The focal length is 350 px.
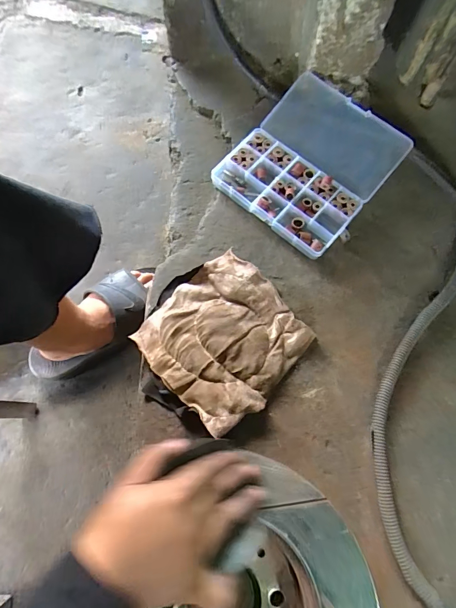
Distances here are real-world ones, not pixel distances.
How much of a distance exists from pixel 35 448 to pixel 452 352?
0.62 metres

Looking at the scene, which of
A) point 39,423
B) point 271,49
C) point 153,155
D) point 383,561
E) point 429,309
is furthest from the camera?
point 153,155

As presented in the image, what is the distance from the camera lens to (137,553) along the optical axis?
0.24 metres

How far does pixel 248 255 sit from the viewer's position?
0.43 meters

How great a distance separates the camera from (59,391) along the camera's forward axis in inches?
23.91

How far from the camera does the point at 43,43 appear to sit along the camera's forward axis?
32.53 inches

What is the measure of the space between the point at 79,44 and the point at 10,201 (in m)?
0.74

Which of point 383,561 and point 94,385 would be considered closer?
point 383,561

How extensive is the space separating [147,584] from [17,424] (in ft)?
1.50

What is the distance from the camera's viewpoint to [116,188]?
2.381ft

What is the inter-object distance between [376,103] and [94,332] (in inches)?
20.93

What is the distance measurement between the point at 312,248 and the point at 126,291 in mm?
326

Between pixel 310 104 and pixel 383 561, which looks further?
pixel 310 104

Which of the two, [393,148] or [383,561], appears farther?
[393,148]

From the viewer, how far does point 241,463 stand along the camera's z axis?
316 millimetres

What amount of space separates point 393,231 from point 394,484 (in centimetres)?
28.9

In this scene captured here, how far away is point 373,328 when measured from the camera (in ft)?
1.35

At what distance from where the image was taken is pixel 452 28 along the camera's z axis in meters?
0.38

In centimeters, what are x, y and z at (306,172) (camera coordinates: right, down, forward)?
(10.0, -16.7, 45.1)

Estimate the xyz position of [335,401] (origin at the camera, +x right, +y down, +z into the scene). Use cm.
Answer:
(11.7, 10.6, 38.5)

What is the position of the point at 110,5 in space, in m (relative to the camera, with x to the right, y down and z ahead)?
(-0.289, -0.737, 0.875)

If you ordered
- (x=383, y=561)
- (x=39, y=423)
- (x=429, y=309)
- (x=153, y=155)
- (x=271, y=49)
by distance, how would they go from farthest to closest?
(x=153, y=155)
(x=39, y=423)
(x=271, y=49)
(x=429, y=309)
(x=383, y=561)

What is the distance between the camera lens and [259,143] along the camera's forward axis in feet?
1.51
